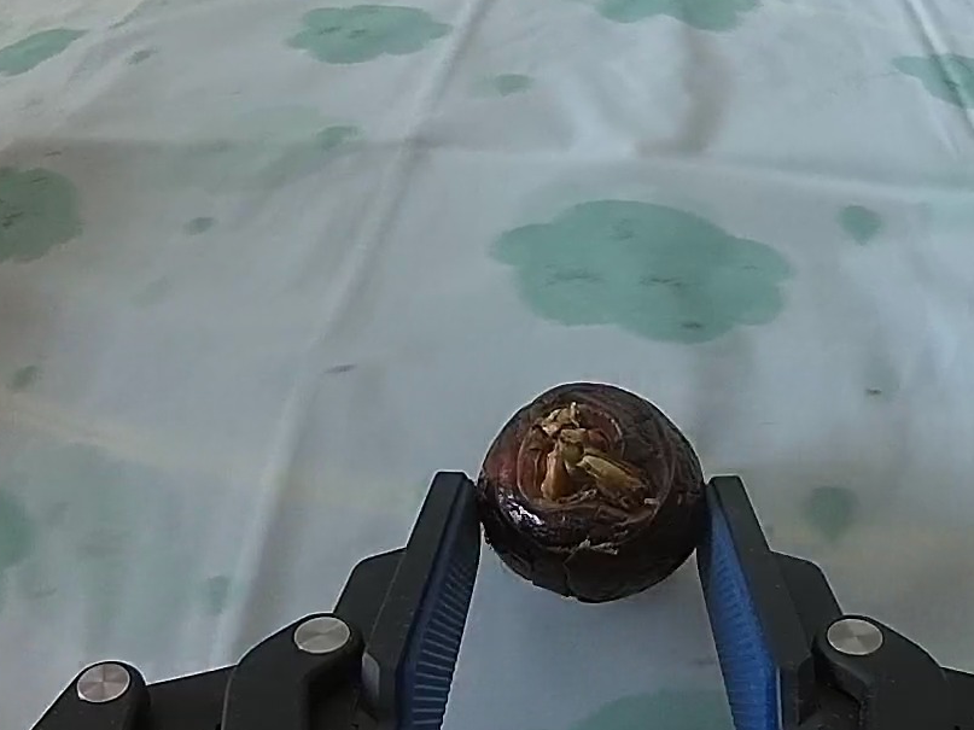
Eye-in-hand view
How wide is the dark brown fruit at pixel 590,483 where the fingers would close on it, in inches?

1.4 in

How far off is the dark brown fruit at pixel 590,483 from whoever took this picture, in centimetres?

10.9 cm

